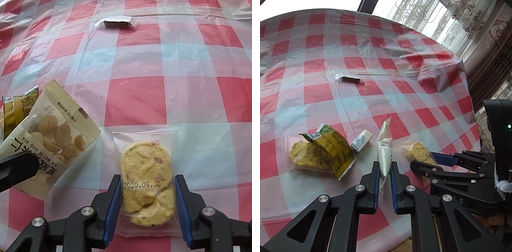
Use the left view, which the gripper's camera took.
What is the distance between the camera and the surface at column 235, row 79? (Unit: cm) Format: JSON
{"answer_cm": 15.0}
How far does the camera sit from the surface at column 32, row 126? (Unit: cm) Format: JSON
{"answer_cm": 10.4}
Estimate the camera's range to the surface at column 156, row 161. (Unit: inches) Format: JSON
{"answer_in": 4.5}
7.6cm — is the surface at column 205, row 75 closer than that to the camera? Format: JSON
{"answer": false}
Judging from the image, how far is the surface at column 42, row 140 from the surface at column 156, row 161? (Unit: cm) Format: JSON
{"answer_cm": 8.1}
